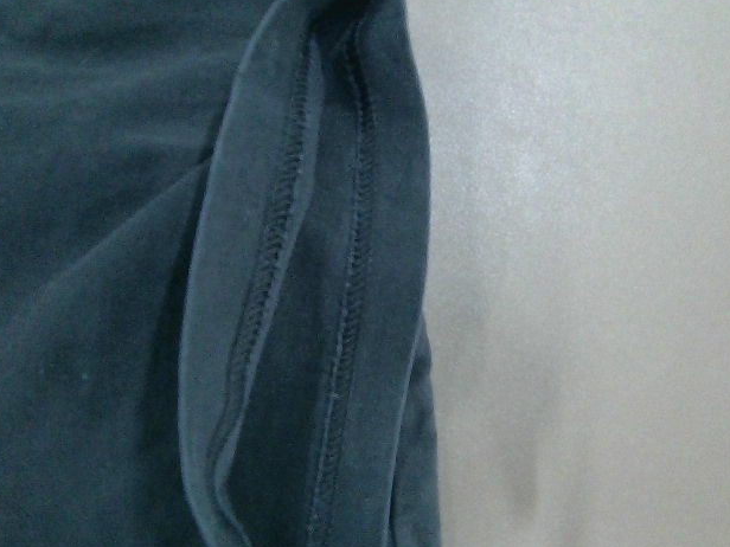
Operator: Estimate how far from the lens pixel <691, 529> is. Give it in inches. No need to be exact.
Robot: 7 inches
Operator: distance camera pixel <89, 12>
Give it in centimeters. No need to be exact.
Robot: 16 centimeters
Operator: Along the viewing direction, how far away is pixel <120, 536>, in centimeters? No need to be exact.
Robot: 15 centimeters
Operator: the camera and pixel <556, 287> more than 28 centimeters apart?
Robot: No
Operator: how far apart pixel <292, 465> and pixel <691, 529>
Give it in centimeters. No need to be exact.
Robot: 13 centimeters
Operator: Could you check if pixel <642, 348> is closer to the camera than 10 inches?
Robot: Yes
